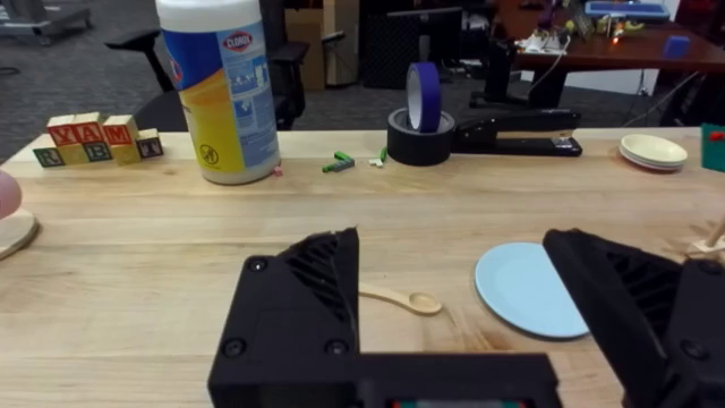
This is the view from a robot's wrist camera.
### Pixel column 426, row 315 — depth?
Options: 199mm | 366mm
366mm

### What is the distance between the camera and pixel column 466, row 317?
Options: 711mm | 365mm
365mm

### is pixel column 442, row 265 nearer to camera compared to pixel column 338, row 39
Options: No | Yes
Yes

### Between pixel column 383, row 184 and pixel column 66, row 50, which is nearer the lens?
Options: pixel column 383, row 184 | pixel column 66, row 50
pixel column 383, row 184

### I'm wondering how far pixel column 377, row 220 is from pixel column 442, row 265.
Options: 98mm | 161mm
98mm

